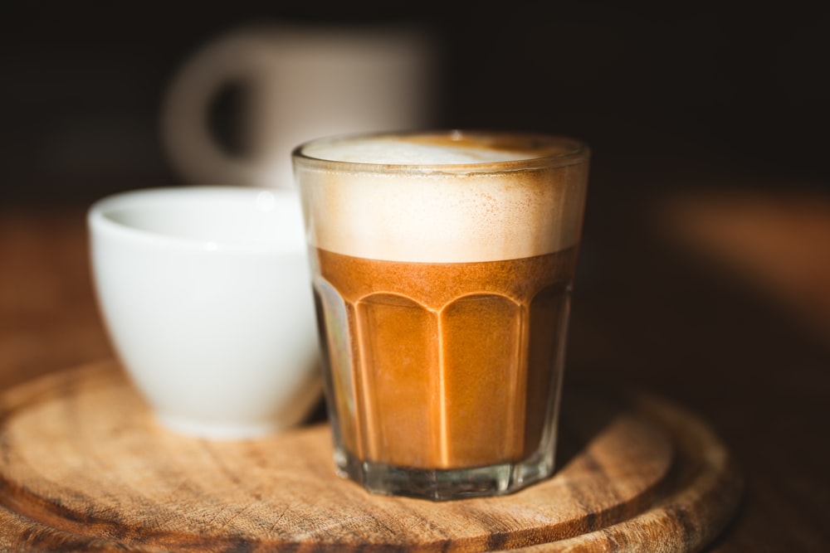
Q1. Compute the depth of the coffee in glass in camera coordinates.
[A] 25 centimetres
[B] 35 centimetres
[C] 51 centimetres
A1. B

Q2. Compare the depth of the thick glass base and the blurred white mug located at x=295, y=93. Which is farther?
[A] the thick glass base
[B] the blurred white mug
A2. B

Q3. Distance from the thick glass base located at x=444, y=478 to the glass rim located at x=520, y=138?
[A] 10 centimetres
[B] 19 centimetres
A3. A

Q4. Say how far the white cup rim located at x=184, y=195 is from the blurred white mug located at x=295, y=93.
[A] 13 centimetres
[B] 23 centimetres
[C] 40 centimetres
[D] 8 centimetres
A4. B

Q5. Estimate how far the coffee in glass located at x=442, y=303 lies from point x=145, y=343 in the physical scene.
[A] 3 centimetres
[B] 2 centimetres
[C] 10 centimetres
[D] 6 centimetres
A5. C

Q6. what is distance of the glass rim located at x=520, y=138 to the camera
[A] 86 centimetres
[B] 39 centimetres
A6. B

